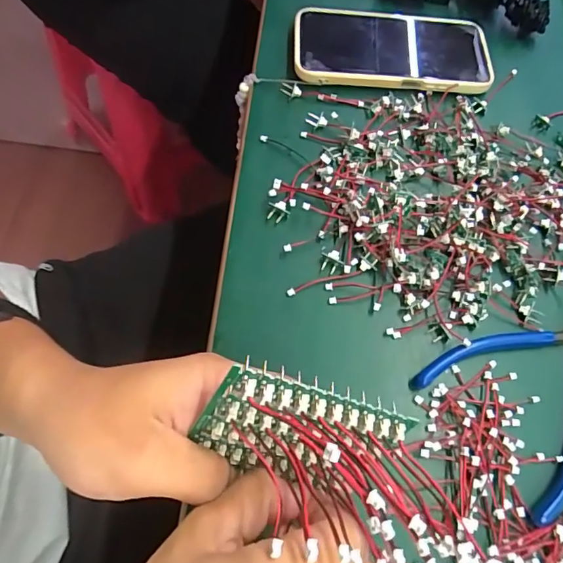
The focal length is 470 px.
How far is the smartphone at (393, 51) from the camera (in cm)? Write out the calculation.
Edges: (293, 44), (490, 58)
True size across the line of sight ≈ 17.0 cm
Apparent size = √((490 − 293)² + (58 − 44)²) = 197 px
Distance = focal length × true size ÷ apparent size = 470 × 17.0 ÷ 197 = 40.6 cm
